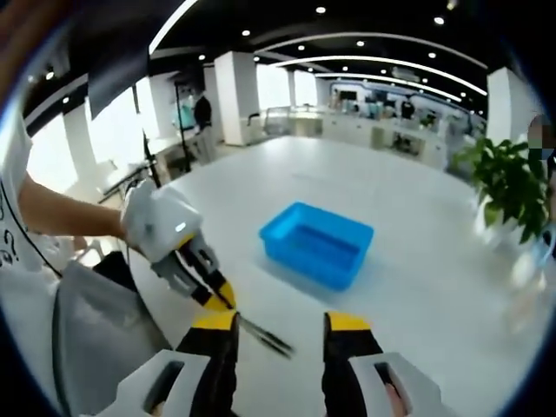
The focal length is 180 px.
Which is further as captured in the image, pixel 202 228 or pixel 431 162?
pixel 431 162

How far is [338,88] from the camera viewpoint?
13.151 feet

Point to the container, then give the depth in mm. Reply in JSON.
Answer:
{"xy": [317, 242], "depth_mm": 356}

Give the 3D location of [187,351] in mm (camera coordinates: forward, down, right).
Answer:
(55, 54, -39)

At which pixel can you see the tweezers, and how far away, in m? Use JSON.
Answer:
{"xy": [265, 337], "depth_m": 0.217}

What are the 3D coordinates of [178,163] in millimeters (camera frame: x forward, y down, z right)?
(2139, -776, -1390)

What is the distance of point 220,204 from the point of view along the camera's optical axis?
1.658ft

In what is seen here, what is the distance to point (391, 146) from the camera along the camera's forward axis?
3164 millimetres

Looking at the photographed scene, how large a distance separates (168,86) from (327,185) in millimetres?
3900

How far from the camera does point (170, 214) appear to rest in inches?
6.18

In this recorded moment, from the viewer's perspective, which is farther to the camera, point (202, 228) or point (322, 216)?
point (202, 228)

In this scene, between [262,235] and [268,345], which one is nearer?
[268,345]

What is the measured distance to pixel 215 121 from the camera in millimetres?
3573

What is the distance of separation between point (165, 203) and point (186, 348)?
14.3 centimetres

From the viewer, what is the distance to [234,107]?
3289mm

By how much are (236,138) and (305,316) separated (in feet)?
13.434

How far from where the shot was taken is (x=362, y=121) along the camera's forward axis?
210.9cm

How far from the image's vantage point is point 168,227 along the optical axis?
0.504 ft

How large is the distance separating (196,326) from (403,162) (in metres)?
0.998
